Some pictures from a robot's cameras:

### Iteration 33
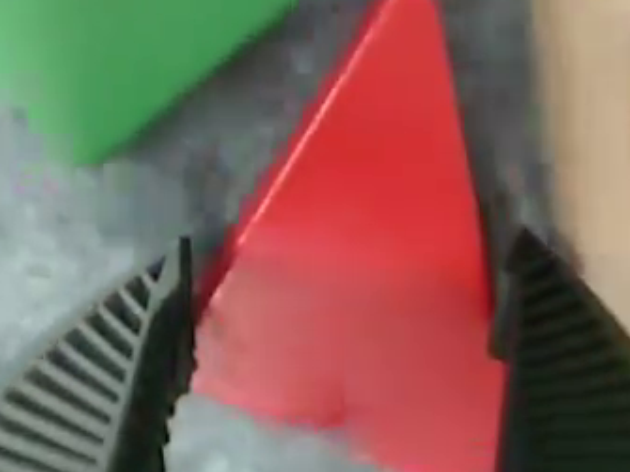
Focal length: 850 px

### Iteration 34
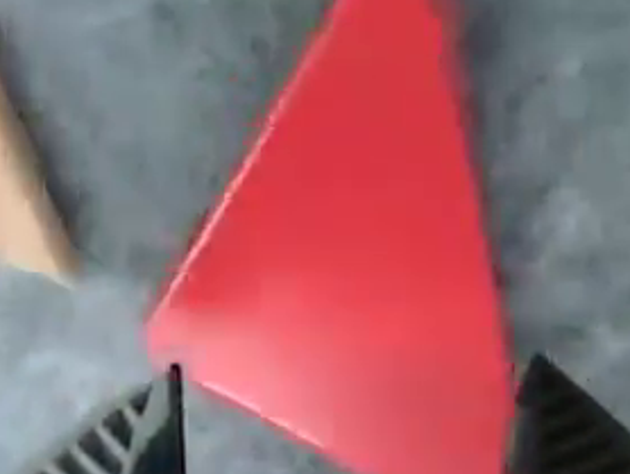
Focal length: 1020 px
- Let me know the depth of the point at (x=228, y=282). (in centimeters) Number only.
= 13.9
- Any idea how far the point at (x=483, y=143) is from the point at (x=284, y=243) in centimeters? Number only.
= 3.1
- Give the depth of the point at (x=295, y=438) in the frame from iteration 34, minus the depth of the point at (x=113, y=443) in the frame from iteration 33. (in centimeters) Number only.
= 6.5
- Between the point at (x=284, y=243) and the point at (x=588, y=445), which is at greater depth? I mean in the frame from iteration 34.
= point at (x=284, y=243)
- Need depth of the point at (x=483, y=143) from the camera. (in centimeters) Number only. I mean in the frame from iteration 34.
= 14.1
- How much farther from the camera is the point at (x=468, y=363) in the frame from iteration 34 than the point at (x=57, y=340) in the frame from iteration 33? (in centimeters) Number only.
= 4.2
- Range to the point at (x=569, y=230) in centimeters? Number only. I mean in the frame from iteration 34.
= 14.4
